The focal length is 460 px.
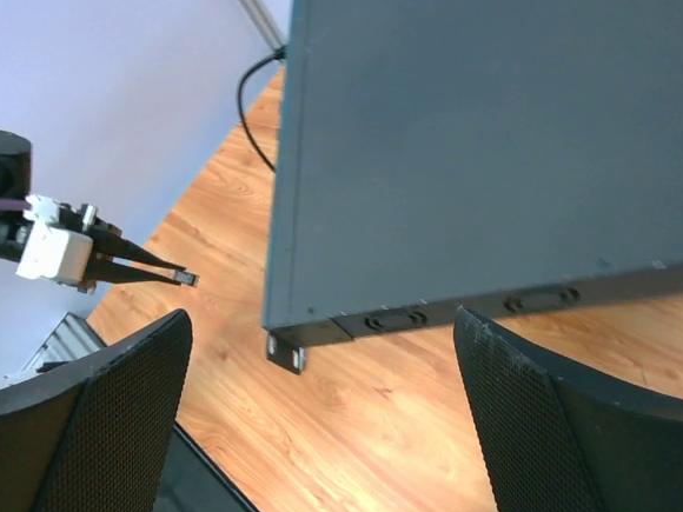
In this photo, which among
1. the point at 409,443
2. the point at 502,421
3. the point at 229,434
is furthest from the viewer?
the point at 229,434

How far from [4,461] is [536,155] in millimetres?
267

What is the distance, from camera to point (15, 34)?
67.5 cm

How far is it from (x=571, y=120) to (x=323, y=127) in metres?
0.166

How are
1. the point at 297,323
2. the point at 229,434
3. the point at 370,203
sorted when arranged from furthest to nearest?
the point at 229,434, the point at 370,203, the point at 297,323

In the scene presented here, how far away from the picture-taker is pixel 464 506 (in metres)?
0.461

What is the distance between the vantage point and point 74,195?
2.696ft

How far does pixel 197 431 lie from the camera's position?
63.7cm

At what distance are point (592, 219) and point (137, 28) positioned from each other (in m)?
0.849

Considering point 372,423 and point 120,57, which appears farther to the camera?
point 120,57

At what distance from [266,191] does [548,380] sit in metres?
0.765

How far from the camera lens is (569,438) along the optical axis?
0.266 ft

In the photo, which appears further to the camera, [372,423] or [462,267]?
[372,423]

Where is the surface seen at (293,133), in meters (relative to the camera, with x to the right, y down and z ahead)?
(-0.037, -0.095, 0.353)

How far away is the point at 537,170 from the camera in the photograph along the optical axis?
0.255m

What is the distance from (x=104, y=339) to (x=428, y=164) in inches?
29.51

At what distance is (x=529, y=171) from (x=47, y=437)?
25.2cm

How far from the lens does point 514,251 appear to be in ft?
0.784

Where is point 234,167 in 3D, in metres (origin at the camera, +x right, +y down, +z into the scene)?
(-0.211, -0.174, 0.896)

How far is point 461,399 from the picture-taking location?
0.513 meters

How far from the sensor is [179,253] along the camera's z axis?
839 millimetres

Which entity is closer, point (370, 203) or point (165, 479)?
point (370, 203)

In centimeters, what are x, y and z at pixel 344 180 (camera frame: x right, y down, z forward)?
(0.2, -5.0, 30.7)
